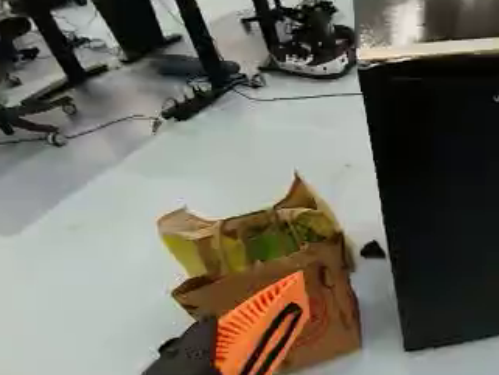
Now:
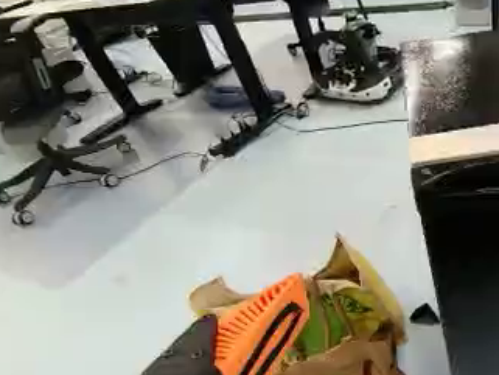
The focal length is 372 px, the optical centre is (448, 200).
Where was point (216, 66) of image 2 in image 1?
[166, 35]
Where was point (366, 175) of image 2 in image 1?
[321, 140]
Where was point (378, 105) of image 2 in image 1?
[335, 79]
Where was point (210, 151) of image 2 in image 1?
[163, 114]
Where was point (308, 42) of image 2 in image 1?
[265, 17]
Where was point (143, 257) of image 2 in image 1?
[98, 208]
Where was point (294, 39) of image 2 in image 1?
[249, 14]
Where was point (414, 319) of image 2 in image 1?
[363, 254]
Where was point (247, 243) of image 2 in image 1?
[205, 196]
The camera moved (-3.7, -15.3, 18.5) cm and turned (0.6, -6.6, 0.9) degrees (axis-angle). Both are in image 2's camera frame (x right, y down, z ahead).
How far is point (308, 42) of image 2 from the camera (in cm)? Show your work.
In image 1: (265, 17)
Lens distortion: small
Corrected for the turn = (265, 17) rotated by (-0.6, 6.6, -0.9) degrees = (314, 33)
Disparity in y = 33 - 42 = -9 px, too small to triangulate
Estimated depth: about 232.9 cm
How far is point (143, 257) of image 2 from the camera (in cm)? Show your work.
In image 1: (98, 208)
Lens distortion: too large to triangulate
Estimated depth: about 144.4 cm
